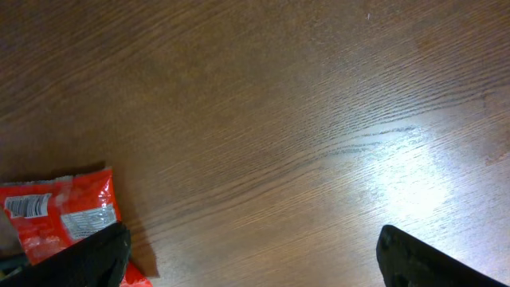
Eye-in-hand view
Input: What is the depth value of the red snack packet seen at (x=59, y=210)? Use millimetres.
Output: 237
Input: gripper to the red snack packet seen at (x=59, y=210): go left or go right?
Output: left
